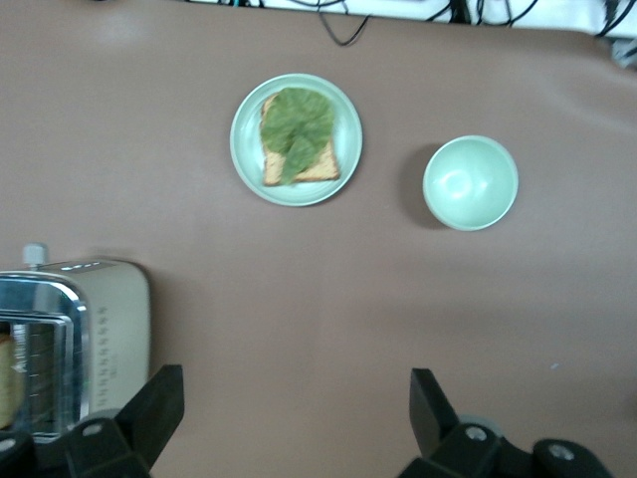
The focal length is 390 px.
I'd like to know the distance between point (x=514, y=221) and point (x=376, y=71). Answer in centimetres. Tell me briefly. Just about 32.4 cm.
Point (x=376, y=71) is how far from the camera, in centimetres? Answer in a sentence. I'd estimate 60.5 cm.
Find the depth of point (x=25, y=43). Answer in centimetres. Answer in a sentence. The camera is 61.0 cm from point (x=25, y=43).
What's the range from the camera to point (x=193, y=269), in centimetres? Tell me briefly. 62.7 cm from the camera.
